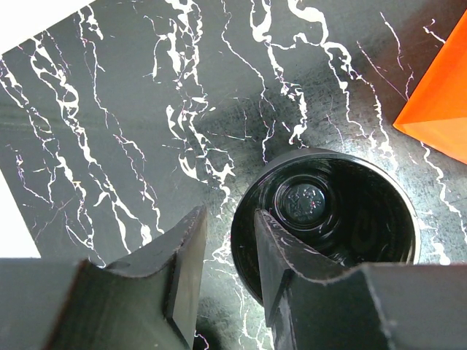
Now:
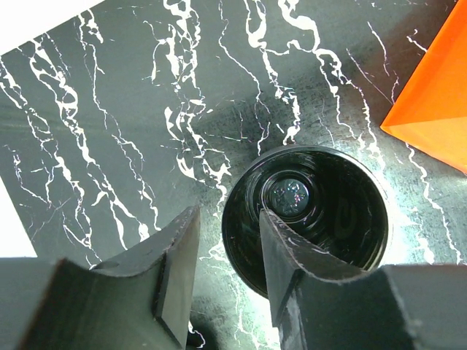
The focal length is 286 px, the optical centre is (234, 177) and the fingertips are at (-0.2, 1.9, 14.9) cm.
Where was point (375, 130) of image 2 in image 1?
[387, 128]
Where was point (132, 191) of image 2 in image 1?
[134, 192]
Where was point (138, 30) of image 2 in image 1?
[138, 25]
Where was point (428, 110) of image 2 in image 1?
[446, 107]
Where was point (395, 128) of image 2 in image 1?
[409, 126]
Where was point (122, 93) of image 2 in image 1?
[122, 91]
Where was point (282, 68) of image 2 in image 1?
[288, 63]
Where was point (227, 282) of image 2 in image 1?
[231, 286]
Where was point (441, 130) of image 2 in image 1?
[461, 128]
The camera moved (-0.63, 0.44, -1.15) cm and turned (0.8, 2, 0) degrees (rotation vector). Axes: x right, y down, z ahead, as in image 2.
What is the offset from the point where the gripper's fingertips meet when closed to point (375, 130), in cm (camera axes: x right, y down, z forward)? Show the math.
Same point in image 1: (387, 128)
Lens distortion: small
Corrected for the turn = (387, 128) rotated by (-0.8, -2, 0) degrees = (374, 133)
Disparity in y = 133 − 130 = 3 px, too small to triangulate
Estimated depth ≈ 27.7 cm
Right of the camera ≈ 13.8 cm
Down from the camera ≈ -4.7 cm
From the fingertips = (right, down, depth) − fingertips = (13.8, -4.7, 27.7) − (-0.2, 1.9, 14.9) = (14.0, -6.6, 12.8) cm
Between the fingers? no
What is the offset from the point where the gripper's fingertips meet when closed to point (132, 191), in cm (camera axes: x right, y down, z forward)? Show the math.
Same point in image 1: (134, 192)
Lens distortion: small
Corrected for the turn = (134, 192) rotated by (-0.8, -2, 0) degrees = (123, 196)
Disparity in x = 123 − 132 = -9 px, too small to triangulate
Estimated depth ≈ 31.5 cm
Right of the camera = (x − centre x) × depth ÷ focal length = (132 − 234) × 31.5 ÷ 286 = -11.2 cm
Down from the camera = (y − centre y) × depth ÷ focal length = (191 − 177) × 31.5 ÷ 286 = 1.5 cm
From the fingertips = (right, down, depth) − fingertips = (-11.2, 1.5, 31.5) − (-0.2, 1.9, 14.9) = (-11.0, -0.4, 16.6) cm
Between the fingers? no
